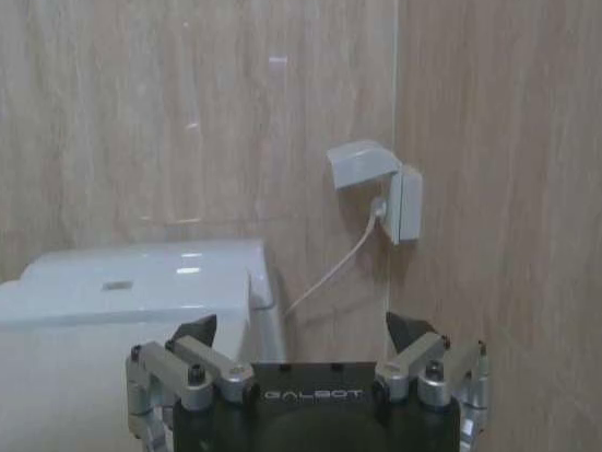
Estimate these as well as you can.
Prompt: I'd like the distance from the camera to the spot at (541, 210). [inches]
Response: About 13.8 inches

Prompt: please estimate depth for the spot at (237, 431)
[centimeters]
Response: About 12.0 centimeters

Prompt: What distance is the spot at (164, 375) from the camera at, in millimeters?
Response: About 138 millimeters

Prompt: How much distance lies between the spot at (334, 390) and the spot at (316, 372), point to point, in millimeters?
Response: About 10 millimeters

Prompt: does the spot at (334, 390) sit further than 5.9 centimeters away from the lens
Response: Yes

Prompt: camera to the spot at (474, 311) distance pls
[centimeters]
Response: About 46.8 centimeters

